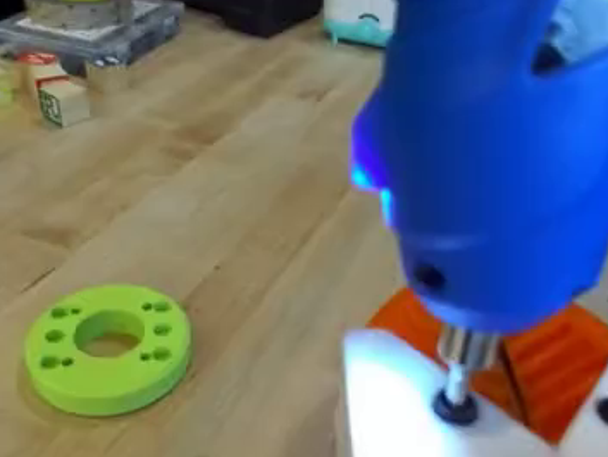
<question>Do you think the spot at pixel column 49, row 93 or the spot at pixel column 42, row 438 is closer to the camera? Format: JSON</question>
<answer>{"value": "spot at pixel column 42, row 438"}</answer>
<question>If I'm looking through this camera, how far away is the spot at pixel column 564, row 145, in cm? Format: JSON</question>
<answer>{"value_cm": 11.4}</answer>
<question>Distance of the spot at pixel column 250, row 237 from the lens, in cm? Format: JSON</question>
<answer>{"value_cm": 47.2}</answer>
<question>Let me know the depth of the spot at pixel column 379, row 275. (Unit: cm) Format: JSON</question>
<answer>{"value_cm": 44.9}</answer>
